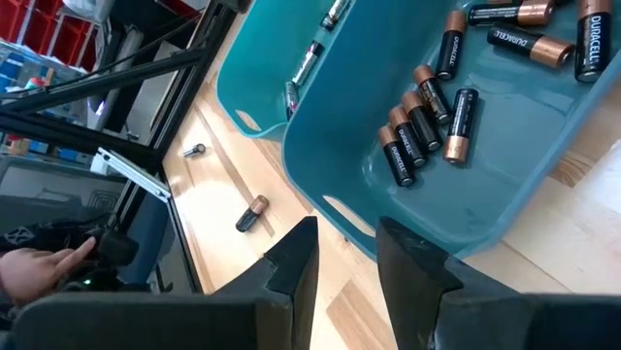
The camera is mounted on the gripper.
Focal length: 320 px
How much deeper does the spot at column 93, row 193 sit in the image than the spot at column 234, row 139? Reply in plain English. Relative to the spot at column 234, row 139, the spot at column 93, row 193 is further back by 147 centimeters.
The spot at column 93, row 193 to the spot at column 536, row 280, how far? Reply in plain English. The vector from the spot at column 93, row 193 to the spot at column 536, row 280 has a length of 227 centimeters.
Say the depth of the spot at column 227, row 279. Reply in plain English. The camera is separated from the spot at column 227, row 279 by 37 centimeters.
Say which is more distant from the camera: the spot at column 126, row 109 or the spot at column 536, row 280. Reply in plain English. Of the spot at column 126, row 109 and the spot at column 536, row 280, the one farther from the camera is the spot at column 126, row 109.
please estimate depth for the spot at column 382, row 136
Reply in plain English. Measured from the camera, the spot at column 382, row 136 is 24 centimeters away.
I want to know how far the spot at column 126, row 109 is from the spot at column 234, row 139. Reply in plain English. A string stretched from the spot at column 126, row 109 to the spot at column 234, row 139 would measure 65 centimeters.
